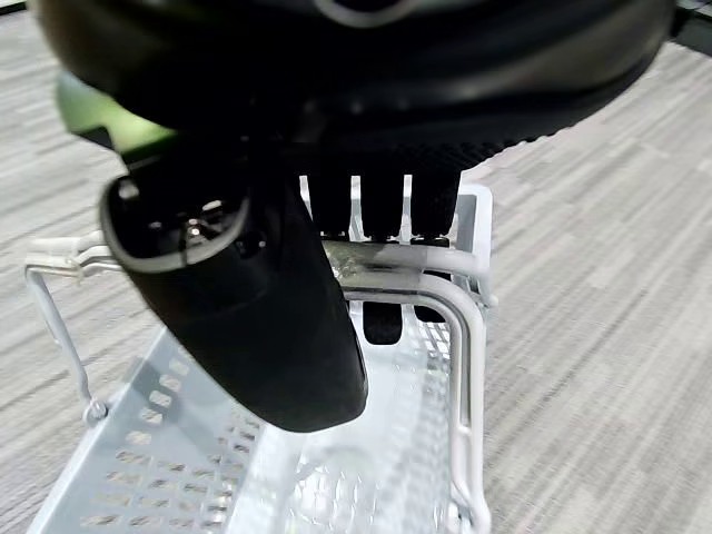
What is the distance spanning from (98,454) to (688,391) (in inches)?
34.96

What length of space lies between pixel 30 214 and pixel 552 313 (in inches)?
53.46

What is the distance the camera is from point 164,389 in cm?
25.9

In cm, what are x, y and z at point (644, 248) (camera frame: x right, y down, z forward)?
(71.7, -7.2, 83.2)

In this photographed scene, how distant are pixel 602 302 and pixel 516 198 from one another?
1.171 ft

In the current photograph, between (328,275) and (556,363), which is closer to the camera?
(328,275)

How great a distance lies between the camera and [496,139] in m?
0.06

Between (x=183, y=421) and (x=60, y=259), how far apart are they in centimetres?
16.1

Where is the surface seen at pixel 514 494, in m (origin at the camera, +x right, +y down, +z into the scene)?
(0.252, 0.341, 0.531)

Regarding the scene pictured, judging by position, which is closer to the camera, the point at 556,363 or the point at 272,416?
the point at 272,416

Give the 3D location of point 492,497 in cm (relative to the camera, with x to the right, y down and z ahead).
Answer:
(21.6, 34.4, 52.8)

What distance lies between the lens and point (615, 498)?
525 mm

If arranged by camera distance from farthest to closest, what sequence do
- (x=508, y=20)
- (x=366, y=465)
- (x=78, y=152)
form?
(x=78, y=152), (x=366, y=465), (x=508, y=20)

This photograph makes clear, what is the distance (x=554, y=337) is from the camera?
68.7 cm

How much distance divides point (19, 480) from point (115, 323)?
0.30 m

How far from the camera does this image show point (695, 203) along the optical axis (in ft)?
3.06

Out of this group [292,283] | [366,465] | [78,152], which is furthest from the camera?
[78,152]

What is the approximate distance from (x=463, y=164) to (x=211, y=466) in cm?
32.6

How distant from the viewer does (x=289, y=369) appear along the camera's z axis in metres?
0.07

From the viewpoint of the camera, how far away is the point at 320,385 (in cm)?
7.9

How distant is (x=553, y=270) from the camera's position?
793 millimetres

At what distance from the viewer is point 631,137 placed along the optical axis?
1.13 m

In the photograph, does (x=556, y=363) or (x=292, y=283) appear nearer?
(x=292, y=283)
